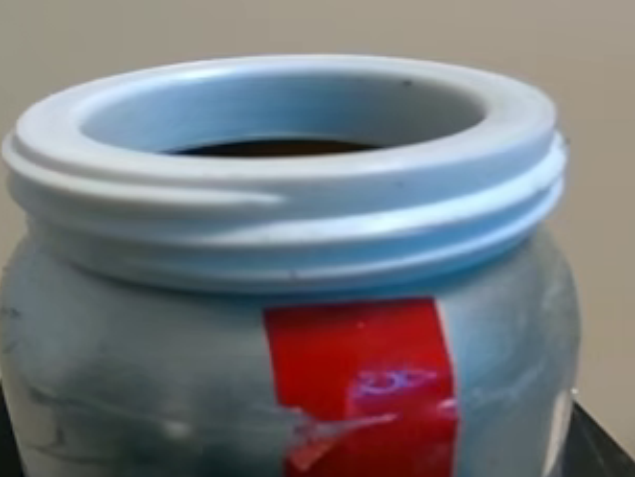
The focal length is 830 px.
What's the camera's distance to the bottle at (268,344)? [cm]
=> 6.4 cm from the camera.
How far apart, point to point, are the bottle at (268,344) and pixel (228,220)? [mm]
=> Close to 10 mm.
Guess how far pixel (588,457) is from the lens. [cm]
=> Roughly 9.2 cm.
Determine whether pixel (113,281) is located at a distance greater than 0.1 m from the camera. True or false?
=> false
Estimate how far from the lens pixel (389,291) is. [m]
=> Close to 0.067 m.
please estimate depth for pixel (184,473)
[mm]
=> It's roughly 63 mm from the lens.
